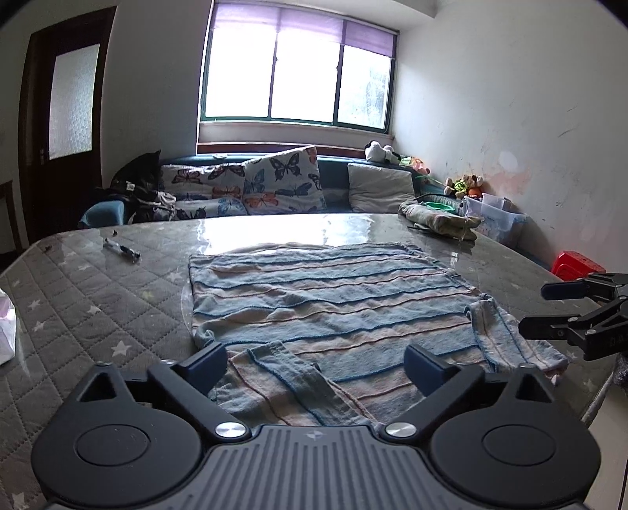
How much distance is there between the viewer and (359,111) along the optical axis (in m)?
2.911

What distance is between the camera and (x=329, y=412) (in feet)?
0.686

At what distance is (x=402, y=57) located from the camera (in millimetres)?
2570

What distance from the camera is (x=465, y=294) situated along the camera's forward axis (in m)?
0.405

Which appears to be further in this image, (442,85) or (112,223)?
(442,85)

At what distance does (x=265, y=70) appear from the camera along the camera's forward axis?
7.869 feet

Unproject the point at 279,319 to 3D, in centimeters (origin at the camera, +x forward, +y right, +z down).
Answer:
(32.9, -4.2, 5.0)

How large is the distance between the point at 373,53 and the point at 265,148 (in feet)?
6.035

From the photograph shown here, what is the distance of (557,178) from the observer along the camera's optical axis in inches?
53.86

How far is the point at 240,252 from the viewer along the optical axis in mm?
494

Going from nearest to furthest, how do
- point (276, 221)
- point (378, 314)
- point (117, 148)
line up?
point (378, 314), point (276, 221), point (117, 148)

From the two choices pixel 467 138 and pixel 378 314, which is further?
pixel 467 138

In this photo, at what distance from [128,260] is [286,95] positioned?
2.848 m

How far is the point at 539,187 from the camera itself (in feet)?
4.966

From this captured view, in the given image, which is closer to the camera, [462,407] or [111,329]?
[462,407]

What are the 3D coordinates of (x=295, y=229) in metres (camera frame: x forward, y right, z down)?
(0.625, -0.046, -0.100)

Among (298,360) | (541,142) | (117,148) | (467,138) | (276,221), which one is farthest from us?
(467,138)

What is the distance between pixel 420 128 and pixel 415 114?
0.191 meters

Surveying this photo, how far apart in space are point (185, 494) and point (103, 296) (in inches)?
15.47

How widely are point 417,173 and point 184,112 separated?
81.54 inches

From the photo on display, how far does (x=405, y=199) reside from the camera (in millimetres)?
2231

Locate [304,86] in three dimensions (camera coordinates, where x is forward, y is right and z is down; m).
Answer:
(2.609, -0.132, -1.984)

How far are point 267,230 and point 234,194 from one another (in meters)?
1.428
